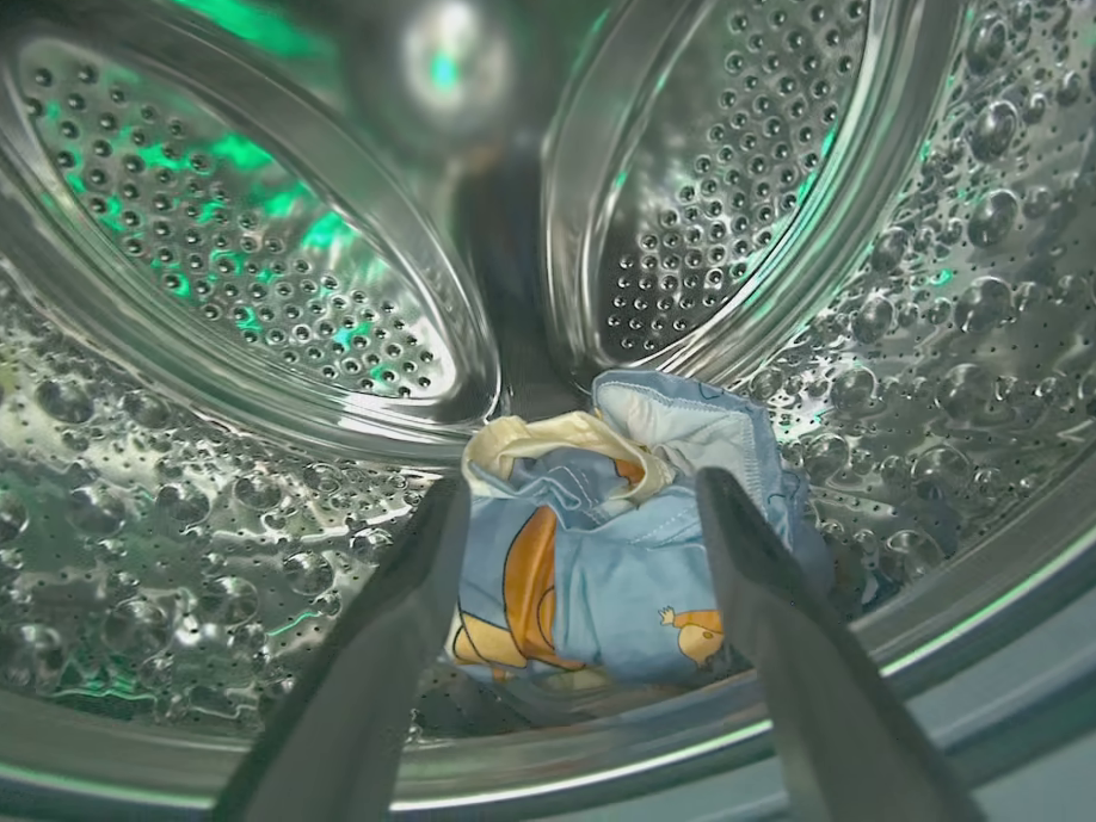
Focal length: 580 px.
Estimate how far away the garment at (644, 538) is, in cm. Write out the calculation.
Actual size ≈ 13.0 cm
Edge pixels: (633, 684), (657, 371)
Apparent size = sqrt((657 - 633)^2 + (684 - 371)^2) = 314 px
Distance = focal length * actual size / apparent size = 580 * 13.0 / 314 = 24.0 cm
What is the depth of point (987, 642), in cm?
14.4
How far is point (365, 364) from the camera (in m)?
0.405
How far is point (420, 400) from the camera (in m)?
0.424
